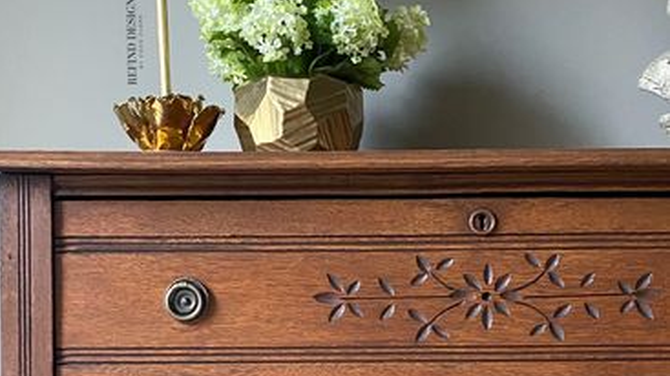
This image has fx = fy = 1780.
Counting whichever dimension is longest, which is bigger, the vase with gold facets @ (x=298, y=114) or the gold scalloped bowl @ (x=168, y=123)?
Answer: The vase with gold facets
